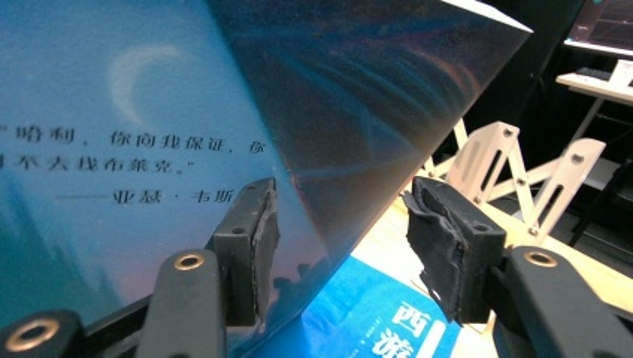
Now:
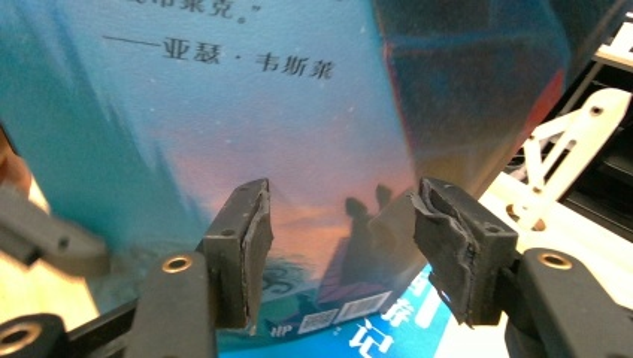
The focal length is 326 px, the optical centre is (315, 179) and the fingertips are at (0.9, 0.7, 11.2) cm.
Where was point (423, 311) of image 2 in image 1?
[423, 350]
